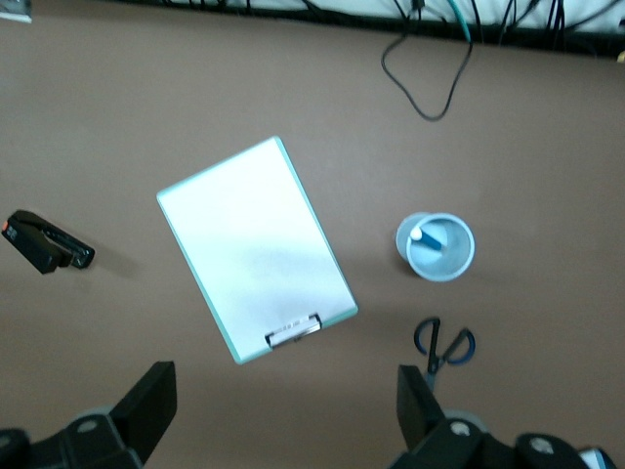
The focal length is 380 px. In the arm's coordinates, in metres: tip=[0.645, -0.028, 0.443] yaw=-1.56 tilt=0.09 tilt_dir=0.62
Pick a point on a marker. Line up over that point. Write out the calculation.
Marker: pixel (417, 234)
Going straight down, the gripper lands at: (320, 262)
Error right in the picture ~ 0.128 m
Error up in the picture ~ 0.049 m
Picture right, in the arm's axes = (cos(yaw), sin(yaw)) = (cos(-1.56), sin(-1.56)) = (0.011, -1.000)
Picture up, in the arm's axes = (-sin(yaw), cos(yaw)) = (1.000, 0.011)
Move = error right * picture right + error up * picture up = 0.128 * (0.011, -1.000) + 0.049 * (1.000, 0.011) = (0.050, -0.127) m
Goal = tip + move = (0.645, -0.028) + (0.050, -0.127) = (0.695, -0.155) m
Length of the move = sqrt(0.050**2 + (-0.127)**2) = 0.136 m
Lined up already (within 0.02 m)? 0.136 >= 0.02, so no
